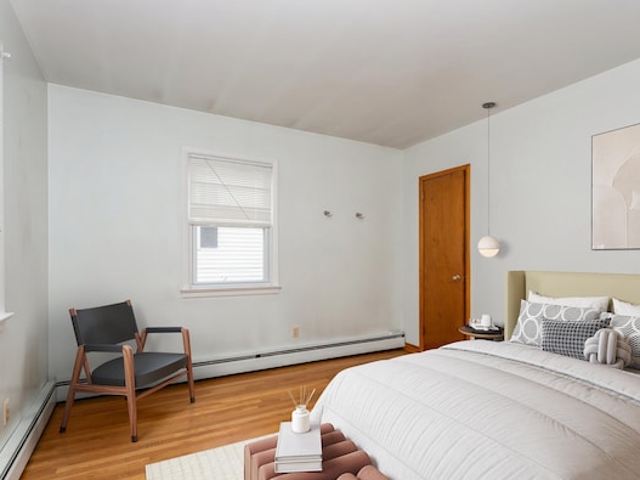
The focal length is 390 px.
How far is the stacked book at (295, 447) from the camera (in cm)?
149.2
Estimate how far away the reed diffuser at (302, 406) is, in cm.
167.3
